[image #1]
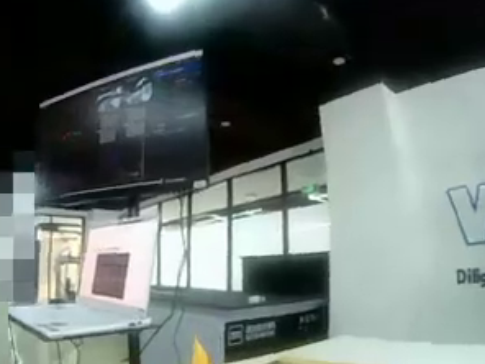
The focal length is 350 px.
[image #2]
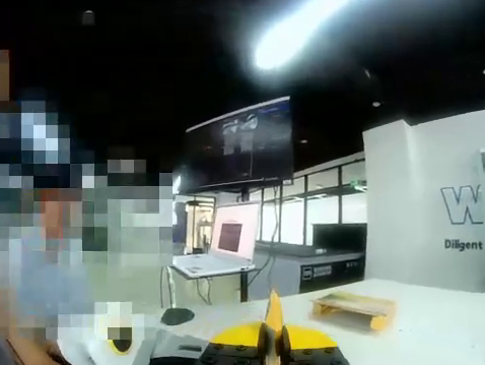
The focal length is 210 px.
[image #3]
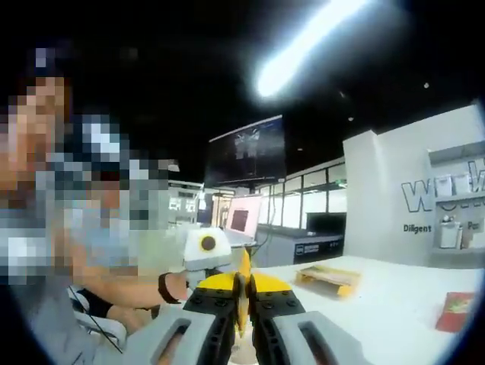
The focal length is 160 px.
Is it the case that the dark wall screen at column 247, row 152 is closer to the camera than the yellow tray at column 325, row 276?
no

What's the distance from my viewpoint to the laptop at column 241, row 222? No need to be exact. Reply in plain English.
Looks like 0.9 m.

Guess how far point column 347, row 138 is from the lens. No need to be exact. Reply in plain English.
Close to 2.6 m.

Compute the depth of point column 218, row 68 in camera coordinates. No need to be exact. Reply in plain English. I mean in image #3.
I'd estimate 1.8 m.

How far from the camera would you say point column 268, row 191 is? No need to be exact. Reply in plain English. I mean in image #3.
Somewhere near 5.8 m.

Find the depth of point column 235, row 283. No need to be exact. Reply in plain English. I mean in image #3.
It's roughly 0.1 m from the lens.

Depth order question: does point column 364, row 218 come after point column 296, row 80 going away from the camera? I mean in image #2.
yes

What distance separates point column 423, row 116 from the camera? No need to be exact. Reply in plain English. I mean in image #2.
It's roughly 2.1 m from the lens.

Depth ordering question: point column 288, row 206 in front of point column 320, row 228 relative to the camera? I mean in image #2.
no

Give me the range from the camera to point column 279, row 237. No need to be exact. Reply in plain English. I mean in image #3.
Estimated at 2.5 m.

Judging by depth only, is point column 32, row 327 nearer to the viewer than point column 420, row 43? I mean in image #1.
yes

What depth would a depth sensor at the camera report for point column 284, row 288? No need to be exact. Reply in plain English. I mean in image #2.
I'd estimate 2.3 m.

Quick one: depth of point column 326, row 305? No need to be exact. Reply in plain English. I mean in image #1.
It's 3.0 m away.

